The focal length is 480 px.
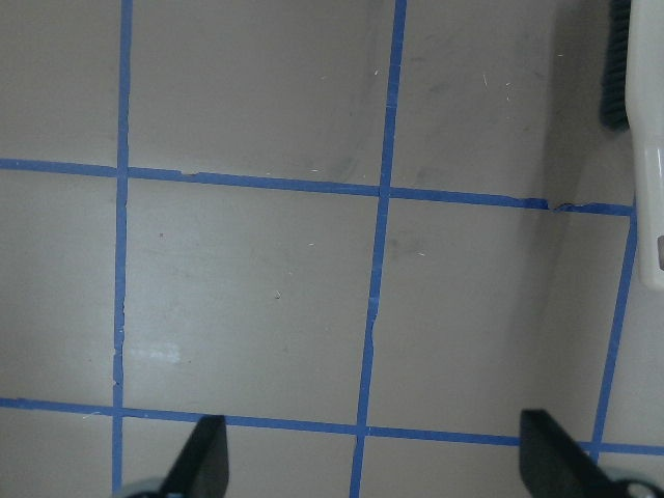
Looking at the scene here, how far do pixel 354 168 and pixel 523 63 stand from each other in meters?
0.177

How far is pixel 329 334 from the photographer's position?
47.0cm

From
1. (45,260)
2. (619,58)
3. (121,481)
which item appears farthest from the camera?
(121,481)

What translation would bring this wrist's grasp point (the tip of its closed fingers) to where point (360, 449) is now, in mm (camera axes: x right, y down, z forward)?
(15, 145, 329)

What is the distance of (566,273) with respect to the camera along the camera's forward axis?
1.507 ft

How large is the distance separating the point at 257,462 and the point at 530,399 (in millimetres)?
282

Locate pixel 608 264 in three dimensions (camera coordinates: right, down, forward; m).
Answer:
(0.262, 0.013, 0.458)

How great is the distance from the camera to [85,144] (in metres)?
0.443

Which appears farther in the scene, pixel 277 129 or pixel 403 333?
pixel 403 333

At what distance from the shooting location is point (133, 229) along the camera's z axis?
455 millimetres

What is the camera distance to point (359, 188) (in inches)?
17.64

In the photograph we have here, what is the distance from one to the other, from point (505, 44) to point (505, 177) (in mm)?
118

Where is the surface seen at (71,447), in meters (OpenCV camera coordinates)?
(-0.268, 0.202, 0.491)

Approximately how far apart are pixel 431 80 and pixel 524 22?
0.312 ft

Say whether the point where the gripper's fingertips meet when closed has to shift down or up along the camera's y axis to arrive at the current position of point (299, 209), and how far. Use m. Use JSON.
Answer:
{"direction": "up", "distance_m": 0.097}

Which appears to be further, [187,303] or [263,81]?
[187,303]

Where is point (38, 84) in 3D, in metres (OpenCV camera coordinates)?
(-0.267, -0.151, 0.435)

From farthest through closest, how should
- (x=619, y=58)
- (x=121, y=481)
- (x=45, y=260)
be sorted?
(x=121, y=481) → (x=45, y=260) → (x=619, y=58)

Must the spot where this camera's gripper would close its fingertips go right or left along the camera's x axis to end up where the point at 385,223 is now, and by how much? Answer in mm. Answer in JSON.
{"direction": "right", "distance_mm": 37}

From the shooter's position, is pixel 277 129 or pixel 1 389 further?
pixel 1 389

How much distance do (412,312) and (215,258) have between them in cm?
19.6

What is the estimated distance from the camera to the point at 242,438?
19.22 inches

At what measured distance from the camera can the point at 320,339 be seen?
0.471 m

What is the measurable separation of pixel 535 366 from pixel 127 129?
0.451m

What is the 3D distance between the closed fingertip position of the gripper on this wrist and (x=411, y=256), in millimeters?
308

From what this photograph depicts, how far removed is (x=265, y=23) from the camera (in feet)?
1.398

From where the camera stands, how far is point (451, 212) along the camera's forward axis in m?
0.451
